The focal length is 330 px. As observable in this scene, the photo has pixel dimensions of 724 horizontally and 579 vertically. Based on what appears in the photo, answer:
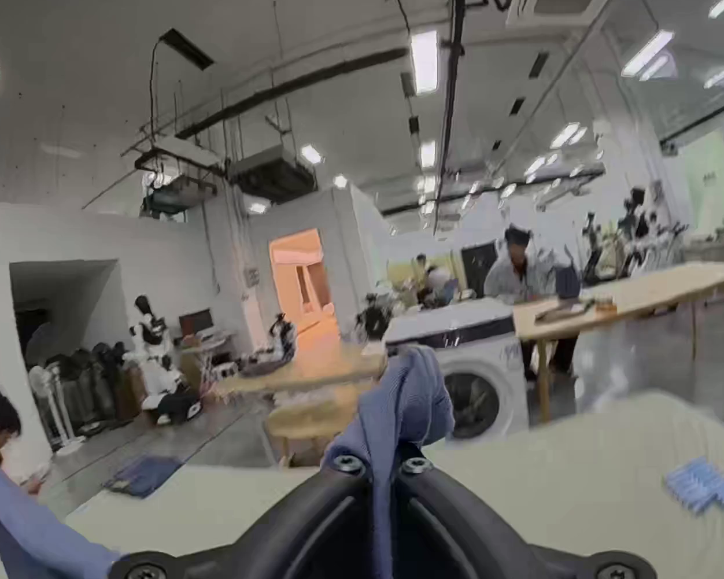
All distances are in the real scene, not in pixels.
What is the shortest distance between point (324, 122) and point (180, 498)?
845.6 cm

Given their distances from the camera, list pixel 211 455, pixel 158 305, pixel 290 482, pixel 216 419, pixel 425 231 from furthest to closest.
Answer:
1. pixel 425 231
2. pixel 158 305
3. pixel 216 419
4. pixel 211 455
5. pixel 290 482

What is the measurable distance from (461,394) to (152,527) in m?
1.304

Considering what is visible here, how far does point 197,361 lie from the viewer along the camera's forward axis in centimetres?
451.0

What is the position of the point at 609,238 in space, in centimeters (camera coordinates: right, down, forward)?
(492.7, -108.5, 530.2)

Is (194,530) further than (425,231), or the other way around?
(425,231)

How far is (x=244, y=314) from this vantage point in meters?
6.166

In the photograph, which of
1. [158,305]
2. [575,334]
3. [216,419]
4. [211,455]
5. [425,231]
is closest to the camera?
[575,334]

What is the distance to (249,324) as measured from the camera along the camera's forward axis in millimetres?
6239

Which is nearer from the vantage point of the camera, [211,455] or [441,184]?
[211,455]

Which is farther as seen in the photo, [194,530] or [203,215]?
[203,215]

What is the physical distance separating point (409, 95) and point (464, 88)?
4.685ft

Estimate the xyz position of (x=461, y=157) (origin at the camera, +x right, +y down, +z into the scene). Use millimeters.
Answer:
(2774, -3772, 8609)

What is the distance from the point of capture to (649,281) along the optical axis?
1562 mm

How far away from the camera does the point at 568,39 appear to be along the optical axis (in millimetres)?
4746

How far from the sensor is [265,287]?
6.770 metres

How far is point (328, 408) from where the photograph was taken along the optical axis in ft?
6.220

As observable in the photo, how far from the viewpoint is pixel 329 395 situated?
2116 mm

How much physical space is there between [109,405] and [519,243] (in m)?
5.709

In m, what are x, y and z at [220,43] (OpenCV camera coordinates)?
(-2.355, -4.004, 4.090)

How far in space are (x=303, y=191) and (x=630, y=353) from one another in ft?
20.217

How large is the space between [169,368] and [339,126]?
709.8cm

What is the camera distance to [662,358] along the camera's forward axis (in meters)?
1.954
